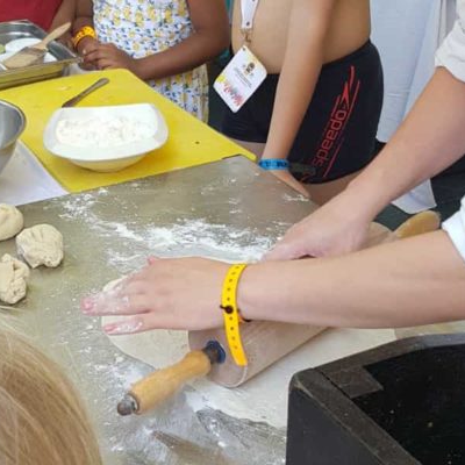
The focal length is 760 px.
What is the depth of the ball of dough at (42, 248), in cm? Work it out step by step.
Opposite edges: (15, 246), (64, 246)
Physical size ≈ 7.4 cm
Size in the image = 64 - 15 = 49 px
Distance = focal length · physical size / size in the image = 760 · 7.4 / 49 = 114.8 cm
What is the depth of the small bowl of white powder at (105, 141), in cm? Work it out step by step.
Opposite edges: (42, 140), (168, 133)
Physical size ≈ 24.8 cm
Size in the image = √((168 - 42)² + (140 - 133)²) = 126 px
Distance = focal length · physical size / size in the image = 760 · 24.8 / 126 = 149.6 cm
